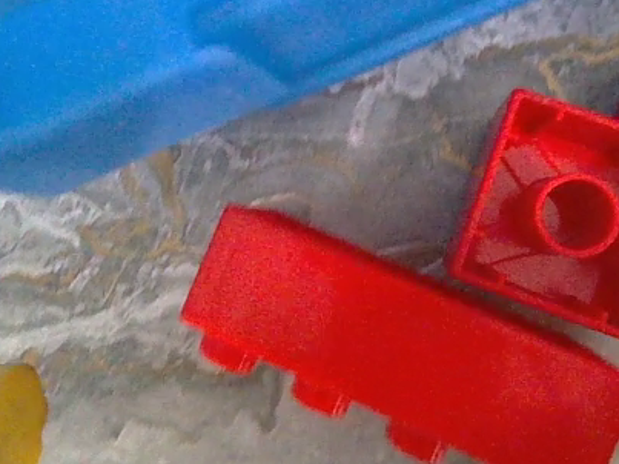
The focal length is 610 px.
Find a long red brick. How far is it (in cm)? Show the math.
Location: (410, 360)
Edges: (199, 269), (612, 452)
Span in pixels = √((612 - 199)² + (452 - 269)²) = 452 px
Physical span ≈ 6.3 cm
Distance = focal length · physical span / span in pixels = 610 · 6.3 / 452 = 8.5 cm
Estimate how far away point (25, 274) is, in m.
0.125
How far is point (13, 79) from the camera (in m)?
0.068
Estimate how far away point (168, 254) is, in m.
0.122
